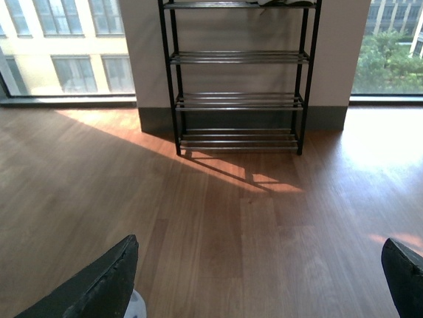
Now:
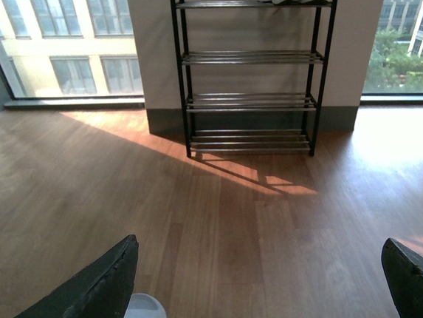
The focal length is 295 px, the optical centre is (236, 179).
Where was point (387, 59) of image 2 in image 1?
[389, 60]
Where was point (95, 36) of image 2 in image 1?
[96, 35]
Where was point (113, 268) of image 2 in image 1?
on the gripper
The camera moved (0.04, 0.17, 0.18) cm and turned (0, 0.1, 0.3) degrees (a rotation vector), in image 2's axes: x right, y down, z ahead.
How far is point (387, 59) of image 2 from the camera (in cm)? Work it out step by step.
In image 1: (389, 60)
Lens distortion: small
Corrected for the turn = (389, 60) rotated by (0, -0.1, -0.3) degrees = (388, 59)
Parallax in x = 388 - 387 = 1 px, too small to triangulate
Depth ≈ 164.0 cm
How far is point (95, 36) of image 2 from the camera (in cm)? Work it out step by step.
In image 1: (96, 35)
Lens distortion: small
Corrected for the turn = (96, 35) rotated by (0, -0.1, -0.3) degrees = (95, 36)
Parallax in x = 95 - 95 = 0 px, too small to triangulate
Depth ≈ 149.6 cm
